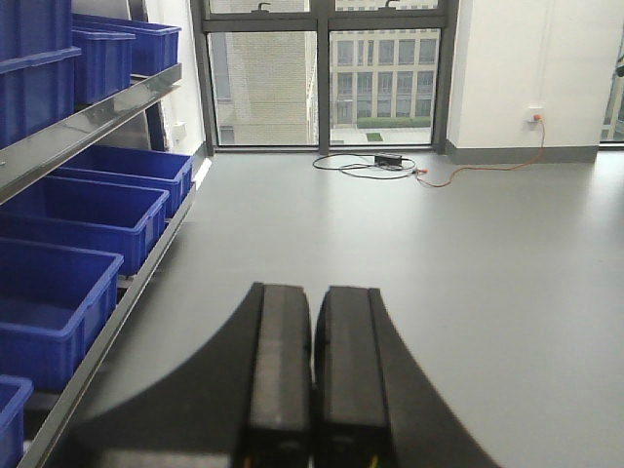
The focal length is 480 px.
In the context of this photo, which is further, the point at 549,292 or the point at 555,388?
the point at 549,292

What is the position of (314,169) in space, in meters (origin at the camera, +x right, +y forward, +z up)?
(0.088, 3.133, 0.283)

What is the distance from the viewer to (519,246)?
6.646ft

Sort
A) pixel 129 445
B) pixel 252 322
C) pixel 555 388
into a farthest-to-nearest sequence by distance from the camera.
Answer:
pixel 555 388 → pixel 252 322 → pixel 129 445

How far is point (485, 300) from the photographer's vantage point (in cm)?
171.5

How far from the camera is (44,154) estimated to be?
0.943 m

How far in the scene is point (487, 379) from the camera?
1.411 metres

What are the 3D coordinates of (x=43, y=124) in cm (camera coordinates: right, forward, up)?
(-50.3, 95.1, 17.3)

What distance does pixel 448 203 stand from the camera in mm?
2453

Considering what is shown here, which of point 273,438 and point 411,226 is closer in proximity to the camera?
point 273,438

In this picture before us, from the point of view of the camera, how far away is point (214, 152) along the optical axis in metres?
3.374

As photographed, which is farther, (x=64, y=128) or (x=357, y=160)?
(x=357, y=160)

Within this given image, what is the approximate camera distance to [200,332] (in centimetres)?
159.3

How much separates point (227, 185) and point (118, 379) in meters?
1.590

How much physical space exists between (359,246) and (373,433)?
209.1 centimetres

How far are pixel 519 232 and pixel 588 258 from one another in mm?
275

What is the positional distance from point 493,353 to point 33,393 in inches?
49.64

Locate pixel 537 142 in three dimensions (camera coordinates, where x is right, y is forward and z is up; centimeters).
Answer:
(151.3, 310.9, 44.6)

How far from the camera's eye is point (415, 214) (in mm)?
2357

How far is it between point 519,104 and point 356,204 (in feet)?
4.431

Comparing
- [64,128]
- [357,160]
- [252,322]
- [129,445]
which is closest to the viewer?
[129,445]

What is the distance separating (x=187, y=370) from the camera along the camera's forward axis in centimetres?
8.7

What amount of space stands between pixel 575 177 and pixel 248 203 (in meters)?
1.955
